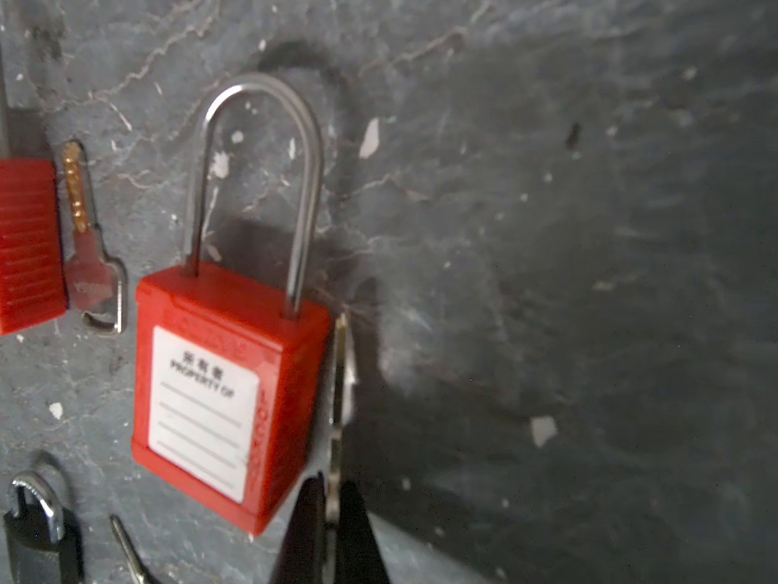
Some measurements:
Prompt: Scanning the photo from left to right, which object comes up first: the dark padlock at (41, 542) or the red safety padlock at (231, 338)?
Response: The dark padlock

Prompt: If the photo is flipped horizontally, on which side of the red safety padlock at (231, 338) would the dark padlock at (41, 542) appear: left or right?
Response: Right

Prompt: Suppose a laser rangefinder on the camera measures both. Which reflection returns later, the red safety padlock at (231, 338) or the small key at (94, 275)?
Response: The small key

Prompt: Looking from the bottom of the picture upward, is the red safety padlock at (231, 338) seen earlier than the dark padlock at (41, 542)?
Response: No

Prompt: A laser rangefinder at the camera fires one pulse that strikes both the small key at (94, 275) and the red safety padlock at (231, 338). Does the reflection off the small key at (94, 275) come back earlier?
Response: No

